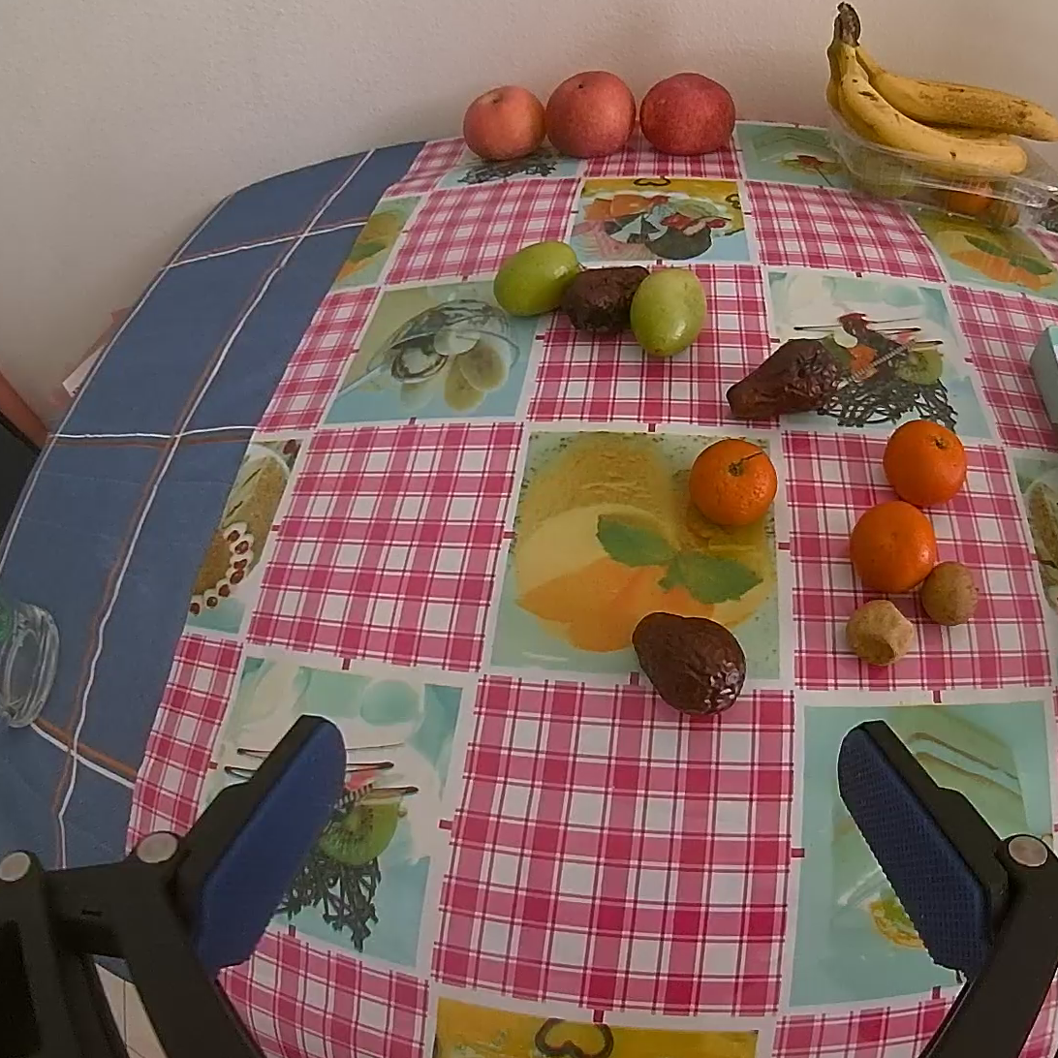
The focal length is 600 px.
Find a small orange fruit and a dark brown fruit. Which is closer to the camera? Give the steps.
Small orange fruit: at (734, 474), depth ≈ 22.9 cm
Dark brown fruit: at (692, 658), depth ≈ 19.7 cm
Comparison: 19.7 < 22.9
Answer: dark brown fruit
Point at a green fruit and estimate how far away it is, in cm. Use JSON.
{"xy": [530, 282], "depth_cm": 29.9}
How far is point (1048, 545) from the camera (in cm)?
22.3
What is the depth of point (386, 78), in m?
0.43
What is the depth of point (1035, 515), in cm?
23.1
